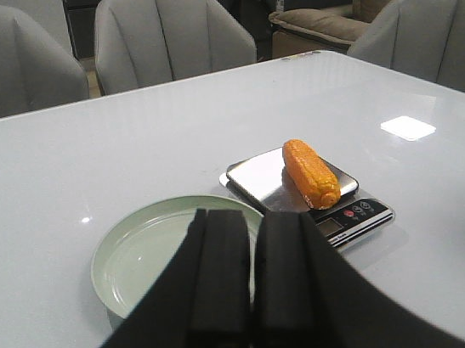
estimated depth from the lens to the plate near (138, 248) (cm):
47.4
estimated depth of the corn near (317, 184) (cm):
47.7
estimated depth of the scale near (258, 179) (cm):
54.9
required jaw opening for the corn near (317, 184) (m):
0.044
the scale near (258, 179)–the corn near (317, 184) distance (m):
0.098
